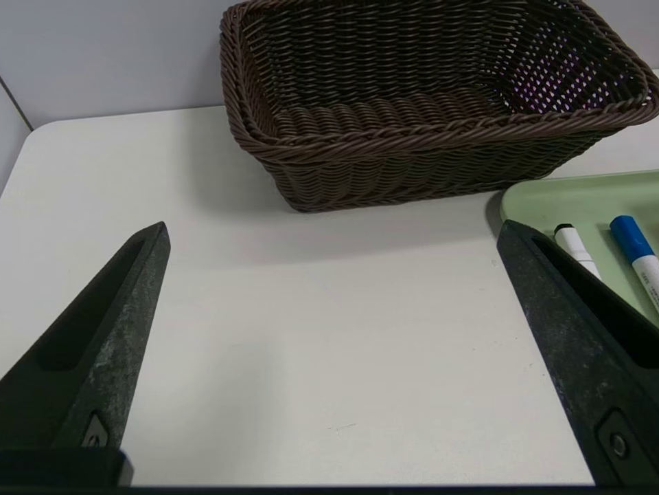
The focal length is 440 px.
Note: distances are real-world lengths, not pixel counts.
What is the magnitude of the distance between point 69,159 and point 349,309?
307mm

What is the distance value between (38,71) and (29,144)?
7.1 cm

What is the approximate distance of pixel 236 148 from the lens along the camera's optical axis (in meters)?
0.417

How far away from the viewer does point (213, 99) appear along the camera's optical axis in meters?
0.453

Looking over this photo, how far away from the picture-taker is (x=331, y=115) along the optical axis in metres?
0.430

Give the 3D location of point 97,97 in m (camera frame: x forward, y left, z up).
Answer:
(0.429, 0.235, 0.152)

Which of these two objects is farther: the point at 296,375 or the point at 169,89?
the point at 169,89

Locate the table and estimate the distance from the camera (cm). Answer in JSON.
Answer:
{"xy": [305, 344], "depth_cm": 30.2}

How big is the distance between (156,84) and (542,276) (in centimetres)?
42.8

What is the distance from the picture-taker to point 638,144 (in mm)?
433

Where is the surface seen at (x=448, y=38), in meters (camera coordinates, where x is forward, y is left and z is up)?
(0.426, -0.112, 0.198)

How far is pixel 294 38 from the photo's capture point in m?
0.397

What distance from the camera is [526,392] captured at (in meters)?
0.287

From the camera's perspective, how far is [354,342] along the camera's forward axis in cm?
30.4

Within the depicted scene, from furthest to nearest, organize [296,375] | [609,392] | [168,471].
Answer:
[296,375], [168,471], [609,392]

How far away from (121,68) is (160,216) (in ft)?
0.537

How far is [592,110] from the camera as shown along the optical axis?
0.302 m

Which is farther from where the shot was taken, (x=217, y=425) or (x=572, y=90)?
(x=572, y=90)
